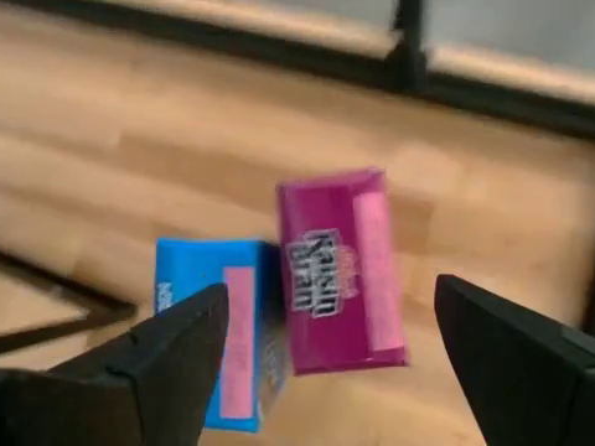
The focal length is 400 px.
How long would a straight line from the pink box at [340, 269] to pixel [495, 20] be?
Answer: 22.9cm.
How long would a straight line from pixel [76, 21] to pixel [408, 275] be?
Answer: 31.1cm.
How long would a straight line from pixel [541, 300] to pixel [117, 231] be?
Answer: 28.8cm.
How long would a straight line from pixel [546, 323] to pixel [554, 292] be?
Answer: 21.0cm.
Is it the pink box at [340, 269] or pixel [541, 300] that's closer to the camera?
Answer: The pink box at [340, 269].
